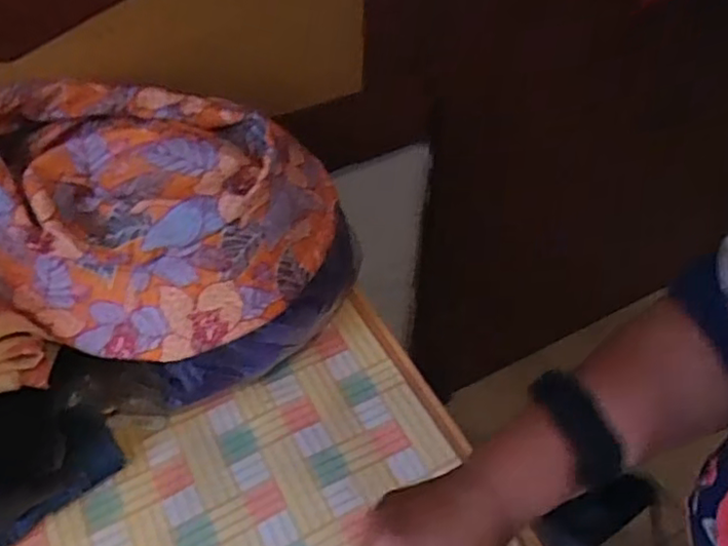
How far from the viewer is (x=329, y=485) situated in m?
0.514

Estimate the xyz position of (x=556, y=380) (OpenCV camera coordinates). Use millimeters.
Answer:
(115, 64, 396)

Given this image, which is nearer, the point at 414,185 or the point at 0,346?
the point at 0,346

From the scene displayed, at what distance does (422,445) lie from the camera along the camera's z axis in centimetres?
53.7

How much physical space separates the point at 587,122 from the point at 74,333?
0.838 meters

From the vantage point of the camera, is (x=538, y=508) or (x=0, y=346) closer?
(x=538, y=508)

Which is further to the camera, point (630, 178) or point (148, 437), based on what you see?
point (630, 178)

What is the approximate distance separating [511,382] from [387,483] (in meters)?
0.856

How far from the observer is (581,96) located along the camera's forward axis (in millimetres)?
966

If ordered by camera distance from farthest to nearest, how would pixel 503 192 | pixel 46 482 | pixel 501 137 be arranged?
pixel 503 192
pixel 501 137
pixel 46 482

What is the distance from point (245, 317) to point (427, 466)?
0.639 ft

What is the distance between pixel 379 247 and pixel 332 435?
44.6 centimetres

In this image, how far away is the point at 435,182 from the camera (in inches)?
41.72

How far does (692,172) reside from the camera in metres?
1.243

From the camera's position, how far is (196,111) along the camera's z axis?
0.488 m

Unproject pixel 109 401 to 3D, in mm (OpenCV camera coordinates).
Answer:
(-204, 103, 529)

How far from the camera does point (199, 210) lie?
1.415 feet

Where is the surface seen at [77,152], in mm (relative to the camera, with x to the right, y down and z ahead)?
(-193, -81, 445)

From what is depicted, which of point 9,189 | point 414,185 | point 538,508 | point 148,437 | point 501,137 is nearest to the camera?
point 538,508

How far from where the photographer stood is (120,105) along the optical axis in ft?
1.565

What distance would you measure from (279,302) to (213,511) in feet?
0.577

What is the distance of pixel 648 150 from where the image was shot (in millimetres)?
1146

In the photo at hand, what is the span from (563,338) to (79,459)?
1146mm
